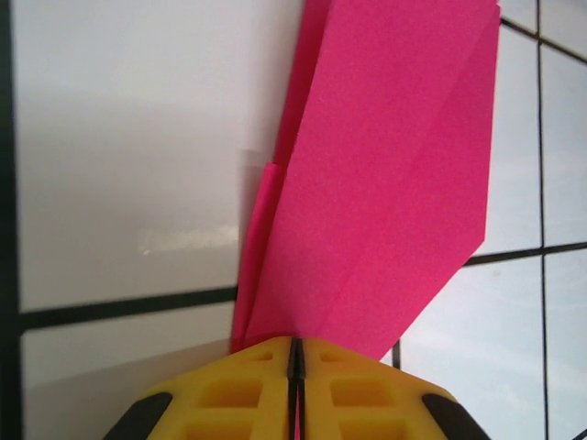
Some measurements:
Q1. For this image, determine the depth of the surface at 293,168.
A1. 9 centimeters

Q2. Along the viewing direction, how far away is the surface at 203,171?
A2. 9 centimeters

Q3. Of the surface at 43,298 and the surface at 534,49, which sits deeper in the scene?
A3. The surface at 534,49

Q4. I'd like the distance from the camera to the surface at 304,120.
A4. 10 centimeters

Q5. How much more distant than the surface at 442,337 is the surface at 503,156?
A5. 2 centimeters

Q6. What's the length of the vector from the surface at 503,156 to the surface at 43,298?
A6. 17 centimeters

